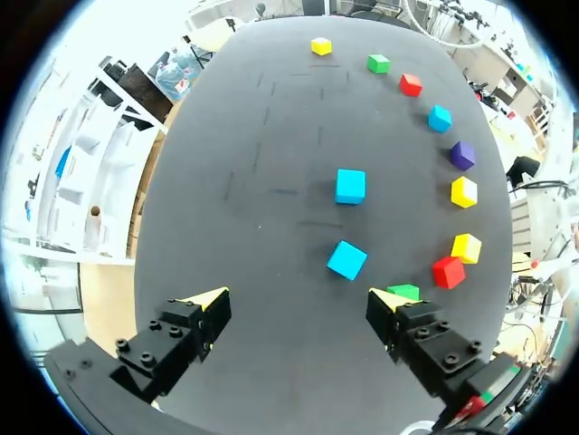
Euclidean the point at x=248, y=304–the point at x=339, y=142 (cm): 24.2
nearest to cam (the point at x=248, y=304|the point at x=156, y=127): point at x=248, y=304
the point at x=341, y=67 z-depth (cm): 26.8
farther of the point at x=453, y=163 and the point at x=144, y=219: point at x=144, y=219
